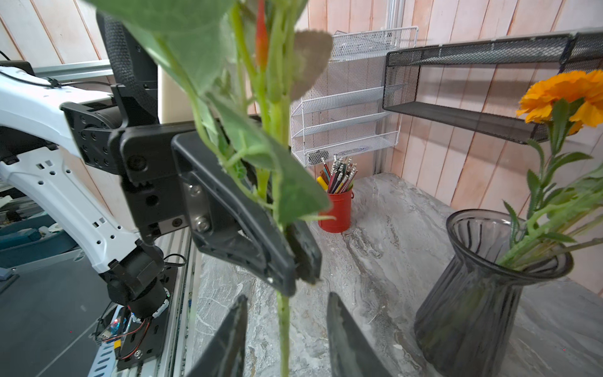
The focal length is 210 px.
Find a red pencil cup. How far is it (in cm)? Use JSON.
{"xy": [338, 225], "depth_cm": 56.7}
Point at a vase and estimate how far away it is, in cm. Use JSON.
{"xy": [465, 314], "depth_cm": 24.6}
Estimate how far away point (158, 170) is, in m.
0.112
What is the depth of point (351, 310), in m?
0.398
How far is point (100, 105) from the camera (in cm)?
20.5
